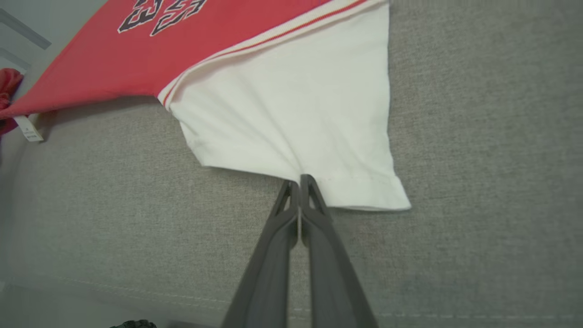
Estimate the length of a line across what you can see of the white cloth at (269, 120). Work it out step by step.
True span ≈ 12.3 cm
Endpoints: (182, 130), (388, 107)
Span in pixels = sqrt((388 - 182)^2 + (130 - 107)^2) = 207 px
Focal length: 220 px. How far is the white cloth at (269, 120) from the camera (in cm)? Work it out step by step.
Distance from the camera = focal length * true span / span in pixels = 220 * 12.3 / 207 = 13.1 cm
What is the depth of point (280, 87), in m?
0.14
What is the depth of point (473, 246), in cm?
8.9
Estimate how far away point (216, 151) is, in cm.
13.4
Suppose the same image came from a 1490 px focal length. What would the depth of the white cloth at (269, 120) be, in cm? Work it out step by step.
Distance from the camera = focal length * true span / span in pixels = 1490 * 12.3 / 207 = 88.5 cm
